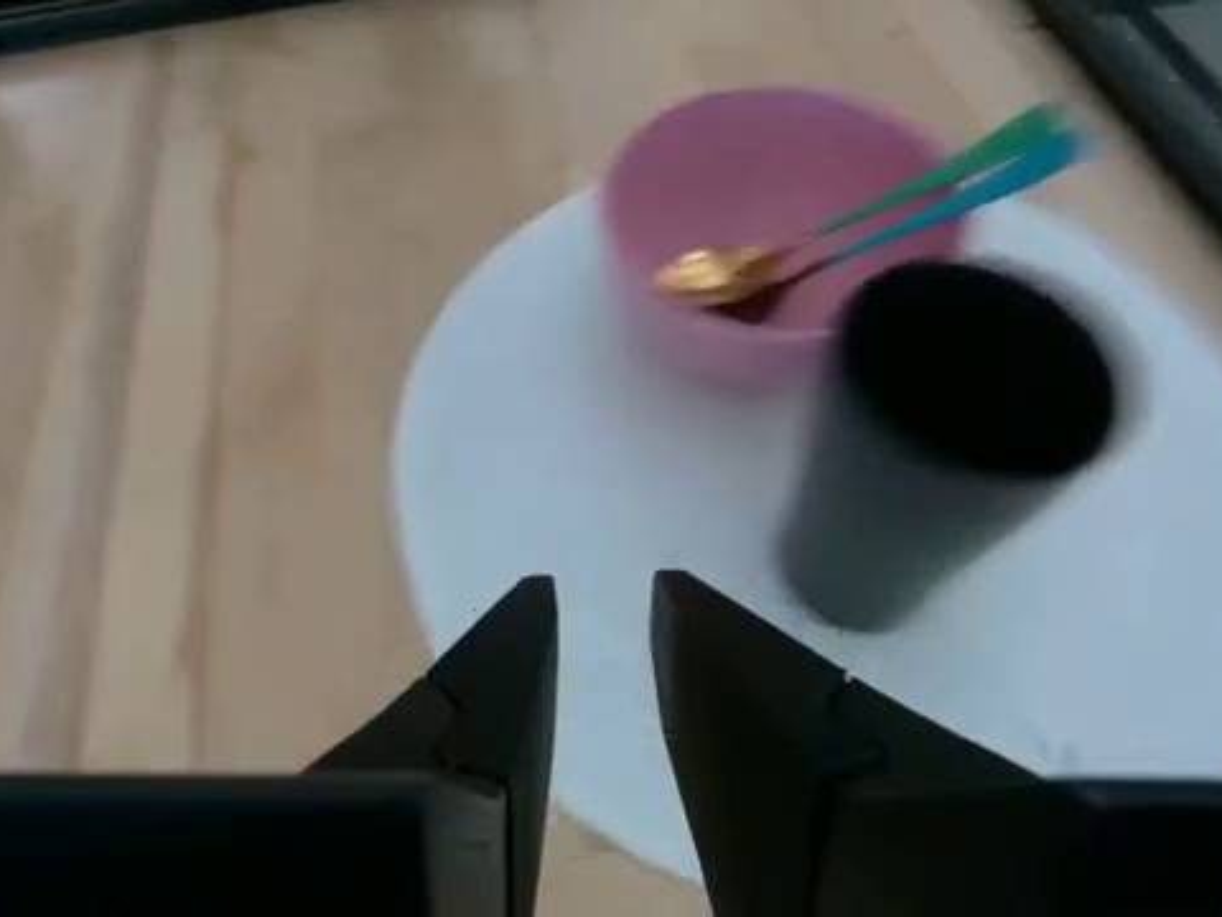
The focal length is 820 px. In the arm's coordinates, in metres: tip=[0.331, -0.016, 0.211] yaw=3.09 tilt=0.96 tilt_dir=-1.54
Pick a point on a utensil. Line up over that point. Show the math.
Utensil: at (711, 276)
Spot straight below the gripper: (618, 852)
Error right in the image ~ 0.057 m
Error up in the image ~ 0.241 m
Image right, in the arm's axes = (cos(yaw), sin(yaw)) = (cos(3.09), sin(3.09)) = (-0.999, 0.052)
Image up, in the arm's axes = (-sin(yaw), cos(yaw)) = (-0.052, -0.999)
Move = error right * image right + error up * image up = 0.057 * (-0.999, 0.052) + 0.241 * (-0.052, -0.999) = (-0.069, -0.238) m
Goal = tip + move = (0.331, -0.016) + (-0.069, -0.238) = (0.262, -0.254) m
Length of the move = sqrt((-0.069)**2 + (-0.238)**2) = 0.248 m
Lined up already (within 0.02 m)? 0.248 >= 0.02, so no
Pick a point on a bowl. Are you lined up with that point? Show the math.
Bowl: at (757, 161)
Spot straight below the gripper: (618, 852)
Error right in the image ~ 0.082 m
Error up in the image ~ 0.290 m
Image right, in the arm's axes = (cos(yaw), sin(yaw)) = (cos(3.09), sin(3.09)) = (-0.999, 0.052)
Image up, in the arm's axes = (-sin(yaw), cos(yaw)) = (-0.052, -0.999)
Move = error right * image right + error up * image up = 0.082 * (-0.999, 0.052) + 0.290 * (-0.052, -0.999) = (-0.097, -0.285) m
Goal = tip + move = (0.331, -0.016) + (-0.097, -0.285) = (0.234, -0.301) m
Length of the move = sqrt((-0.097)**2 + (-0.285)**2) = 0.301 m
Lined up (within 0.02 m)? 0.301 >= 0.02, so no
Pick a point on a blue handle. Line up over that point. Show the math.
Blue handle: at (1057, 154)
Spot straight below the gripper: (618, 852)
Error right in the image ~ 0.168 m
Error up in the image ~ 0.208 m
Image right, in the arm's axes = (cos(yaw), sin(yaw)) = (cos(3.09), sin(3.09)) = (-0.999, 0.052)
Image up, in the arm's axes = (-sin(yaw), cos(yaw)) = (-0.052, -0.999)
Move = error right * image right + error up * image up = 0.168 * (-0.999, 0.052) + 0.208 * (-0.052, -0.999) = (-0.179, -0.199) m
Goal = tip + move = (0.331, -0.016) + (-0.179, -0.199) = (0.152, -0.215) m
Length of the move = sqrt((-0.179)**2 + (-0.199)**2) = 0.268 m
Lined up already (within 0.02 m)? 0.268 >= 0.02, so no
